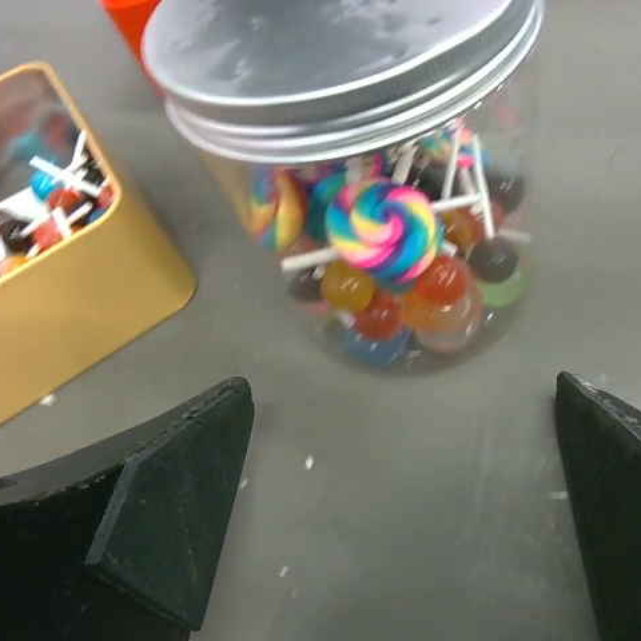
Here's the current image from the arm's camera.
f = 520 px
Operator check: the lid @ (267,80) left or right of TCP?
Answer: left
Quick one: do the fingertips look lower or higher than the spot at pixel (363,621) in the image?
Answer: higher
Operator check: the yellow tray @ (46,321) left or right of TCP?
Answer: left
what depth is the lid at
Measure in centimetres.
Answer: 9.2cm
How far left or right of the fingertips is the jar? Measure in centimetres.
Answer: 0.8cm to the left
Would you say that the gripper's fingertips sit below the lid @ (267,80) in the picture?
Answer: yes
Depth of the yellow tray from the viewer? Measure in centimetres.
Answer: 16.7cm
